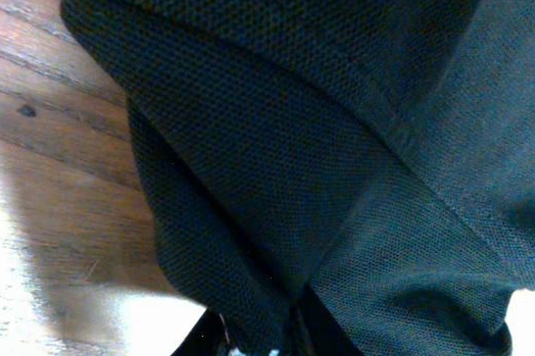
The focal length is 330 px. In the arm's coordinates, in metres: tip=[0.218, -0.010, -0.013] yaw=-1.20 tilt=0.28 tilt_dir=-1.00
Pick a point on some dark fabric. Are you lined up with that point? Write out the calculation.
Dark fabric: at (355, 124)
Spot straight below the gripper: (254, 296)
Error right in the picture ~ 0.023 m
Error up in the picture ~ 0.050 m
Picture right, in the arm's axes = (cos(yaw), sin(yaw)) = (cos(-1.20), sin(-1.20)) = (0.362, -0.932)
Picture up, in the arm's axes = (-sin(yaw), cos(yaw)) = (0.932, 0.362)
Move = error right * picture right + error up * picture up = 0.023 * (0.362, -0.932) + 0.050 * (0.932, 0.362) = (0.055, -0.003) m
Goal = tip + move = (0.218, -0.010) + (0.055, -0.003) = (0.273, -0.013) m
Length of the move = sqrt(0.055**2 + (-0.003)**2) = 0.055 m
Lined up (within 0.02 m)? 0.055 >= 0.02, so no
